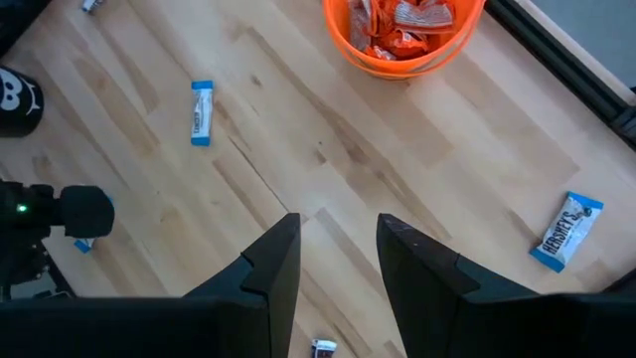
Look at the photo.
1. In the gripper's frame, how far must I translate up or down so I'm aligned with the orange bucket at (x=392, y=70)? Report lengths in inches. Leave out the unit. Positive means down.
-1.7
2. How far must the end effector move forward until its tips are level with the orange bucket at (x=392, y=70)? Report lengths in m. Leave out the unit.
0.249
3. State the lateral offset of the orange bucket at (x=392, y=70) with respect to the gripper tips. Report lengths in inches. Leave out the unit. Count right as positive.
2.6
